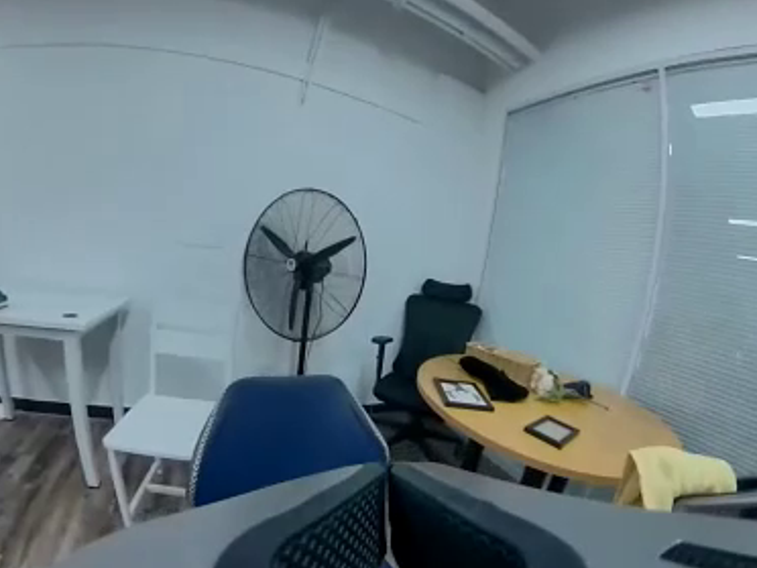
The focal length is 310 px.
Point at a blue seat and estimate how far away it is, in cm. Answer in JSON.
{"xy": [271, 432], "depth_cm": 59.1}
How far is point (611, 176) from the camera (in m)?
1.259
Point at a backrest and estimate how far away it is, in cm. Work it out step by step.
Position in the image: (444, 318)
Endpoints: (404, 324), (471, 339)
Size in pixels = sqrt((471 - 404)**2 + (339 - 324)**2) = 69 px
Physical size ~ 46.0 cm
Depth = focal length * physical size / size in pixels = 310 * 46.0 / 69 = 206.7 cm
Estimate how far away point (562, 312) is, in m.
1.495
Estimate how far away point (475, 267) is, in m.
2.091
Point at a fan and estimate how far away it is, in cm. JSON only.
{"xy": [304, 257], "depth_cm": 147.2}
